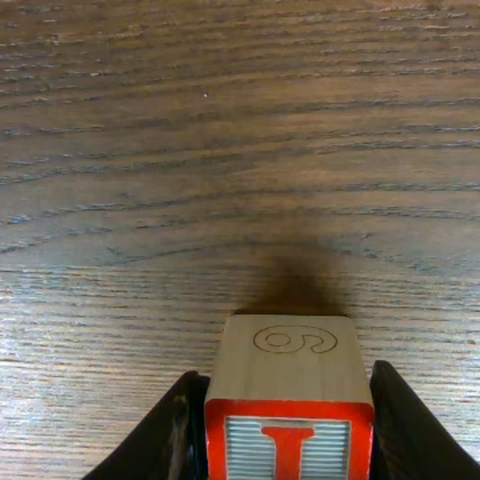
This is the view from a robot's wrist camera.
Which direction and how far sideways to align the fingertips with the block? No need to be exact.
3 millimeters right
